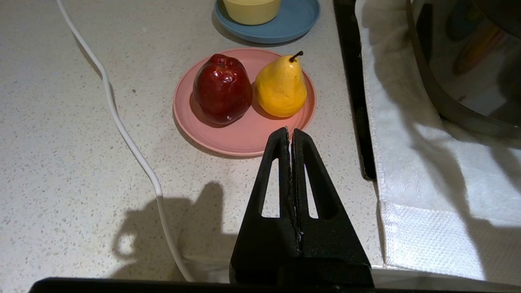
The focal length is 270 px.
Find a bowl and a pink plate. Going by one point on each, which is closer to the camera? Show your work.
Bowl: pixel (252, 12), depth ≈ 47.1 cm
Pink plate: pixel (237, 139), depth ≈ 36.3 cm
Compare the depths: 36.3 < 47.1
Answer: pink plate
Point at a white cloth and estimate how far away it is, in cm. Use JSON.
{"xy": [449, 178], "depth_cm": 33.1}
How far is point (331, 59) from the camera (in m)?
0.47
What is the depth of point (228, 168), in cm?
34.5
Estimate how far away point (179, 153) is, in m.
0.36
